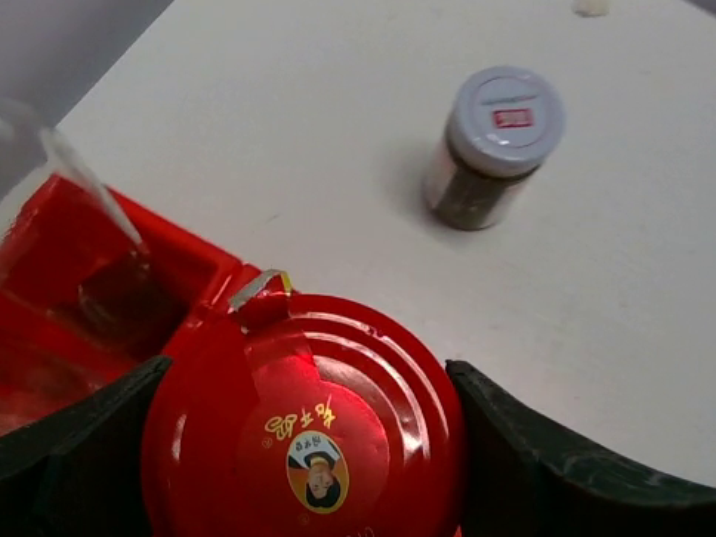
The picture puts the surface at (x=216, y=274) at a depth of 11.7 inches.
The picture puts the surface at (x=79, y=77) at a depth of 17.7 inches.
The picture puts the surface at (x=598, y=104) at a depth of 17.6 inches.
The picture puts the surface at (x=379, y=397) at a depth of 4.1 inches.
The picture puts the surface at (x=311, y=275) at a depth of 15.2 inches.
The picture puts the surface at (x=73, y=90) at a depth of 17.7 inches.
